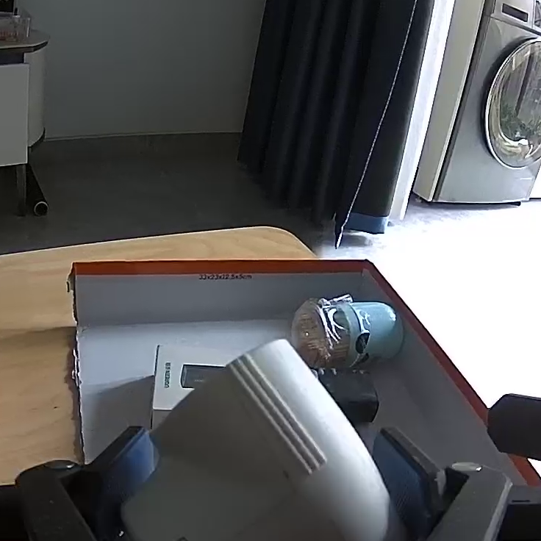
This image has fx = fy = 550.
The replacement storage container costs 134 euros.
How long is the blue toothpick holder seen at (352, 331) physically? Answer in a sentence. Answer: Judging from the image, the blue toothpick holder seen at (352, 331) is about 3.1 inches long.
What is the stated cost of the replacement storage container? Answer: 134 euros
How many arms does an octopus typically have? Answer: Eight arms
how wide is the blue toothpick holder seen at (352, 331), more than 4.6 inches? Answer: No.
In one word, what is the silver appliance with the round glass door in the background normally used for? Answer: Laundry
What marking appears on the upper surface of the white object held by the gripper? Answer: Parallel straight lines
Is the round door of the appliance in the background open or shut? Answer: It is shut
